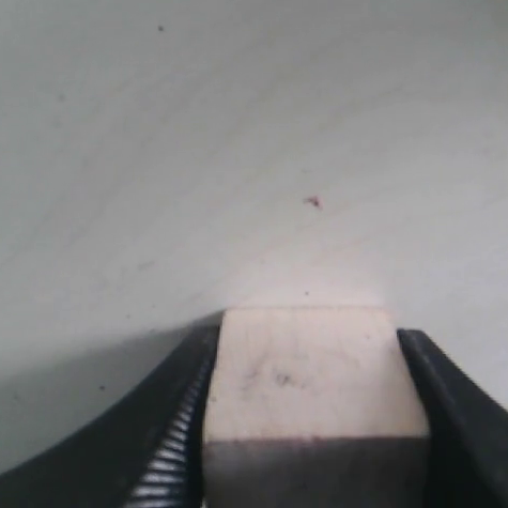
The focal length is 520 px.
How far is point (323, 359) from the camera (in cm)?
10.1
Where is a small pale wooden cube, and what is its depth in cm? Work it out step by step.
Location: (316, 422)
Opposite edges: (206, 408), (421, 408)
Size in pixels = 421 - 206 = 215 px
True size ≈ 3.5 cm
Depth = focal length × true size / size in pixels = 520 × 3.5 / 215 = 8.5 cm
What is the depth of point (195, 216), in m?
0.112
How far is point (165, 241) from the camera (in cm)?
11.4
